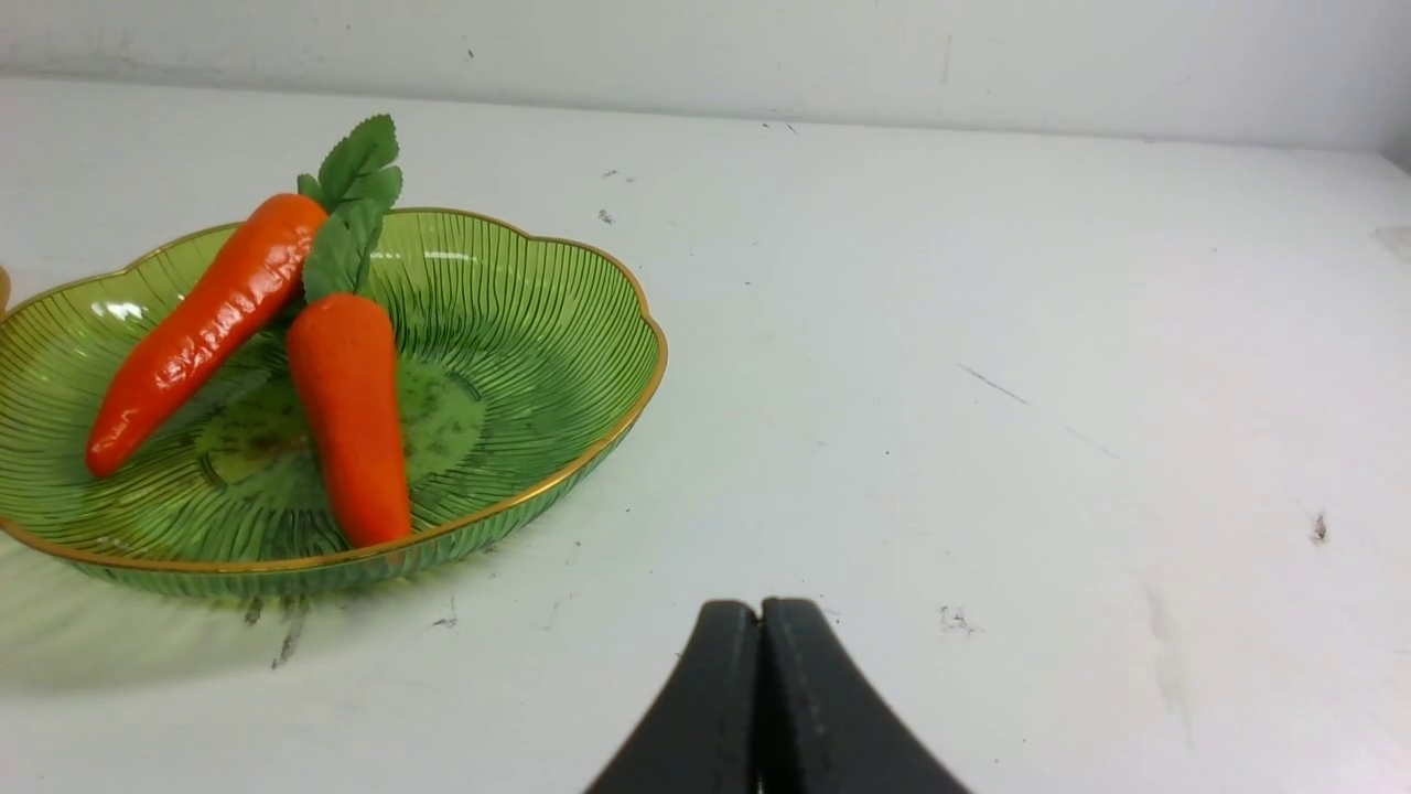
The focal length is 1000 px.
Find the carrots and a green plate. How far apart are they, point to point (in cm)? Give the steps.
Carrots: pixel (203, 324), depth ≈ 37.8 cm
Green plate: pixel (529, 320), depth ≈ 44.8 cm
Difference across the image ≈ 10.9 cm
Depth difference = 44.8 − 37.8 = 7.0 cm
Distance = √(difference across the image² + depth difference²) = √(10.9² + 7.0²) = 13.0 cm
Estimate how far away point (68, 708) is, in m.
0.283
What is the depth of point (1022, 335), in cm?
48.9
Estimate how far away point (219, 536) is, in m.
0.341
